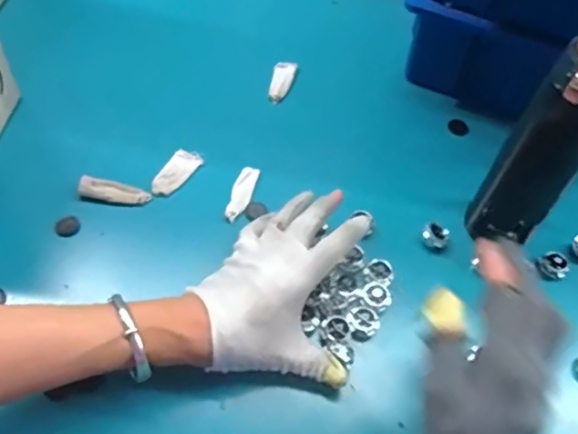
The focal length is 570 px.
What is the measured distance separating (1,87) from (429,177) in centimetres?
43.2

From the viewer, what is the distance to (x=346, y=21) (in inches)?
28.30

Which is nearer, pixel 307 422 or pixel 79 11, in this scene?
pixel 307 422

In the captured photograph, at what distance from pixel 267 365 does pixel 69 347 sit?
0.145 meters

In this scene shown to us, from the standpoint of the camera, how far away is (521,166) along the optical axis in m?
0.475

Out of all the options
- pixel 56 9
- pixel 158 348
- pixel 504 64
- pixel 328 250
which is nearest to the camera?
pixel 158 348

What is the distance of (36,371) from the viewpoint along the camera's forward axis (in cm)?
37.2

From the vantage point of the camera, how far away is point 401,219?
1.840 feet

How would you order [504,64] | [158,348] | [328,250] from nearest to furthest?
[158,348]
[328,250]
[504,64]

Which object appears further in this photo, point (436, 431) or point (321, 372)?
point (321, 372)

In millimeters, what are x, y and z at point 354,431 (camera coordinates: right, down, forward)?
(51, 166, 446)

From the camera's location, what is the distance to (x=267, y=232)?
0.499 meters

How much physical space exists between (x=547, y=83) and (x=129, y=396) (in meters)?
0.389

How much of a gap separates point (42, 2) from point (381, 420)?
2.021 feet

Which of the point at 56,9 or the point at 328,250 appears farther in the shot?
the point at 56,9

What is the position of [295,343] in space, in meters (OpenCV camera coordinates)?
(0.005, 0.097, 0.442)

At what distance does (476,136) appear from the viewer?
2.043 feet

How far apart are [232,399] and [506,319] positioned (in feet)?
0.705

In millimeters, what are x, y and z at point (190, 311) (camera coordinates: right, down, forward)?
(-73, 71, 430)

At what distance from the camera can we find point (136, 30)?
2.246 ft

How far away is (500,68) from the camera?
581mm

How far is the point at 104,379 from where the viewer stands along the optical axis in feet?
1.436

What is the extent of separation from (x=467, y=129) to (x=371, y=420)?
33.9 cm
